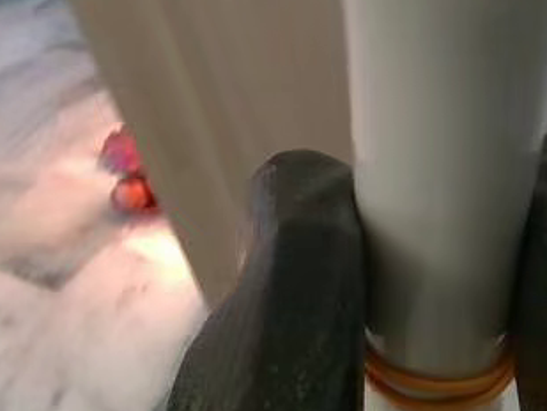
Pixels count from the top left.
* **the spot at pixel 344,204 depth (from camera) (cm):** 7.7
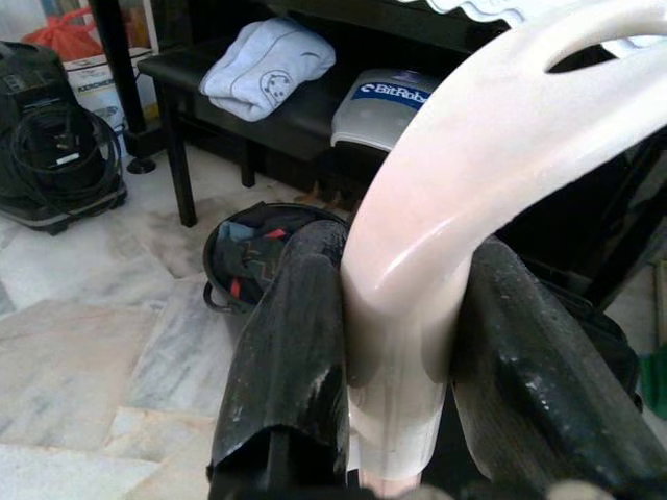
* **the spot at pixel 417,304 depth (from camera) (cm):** 6.2
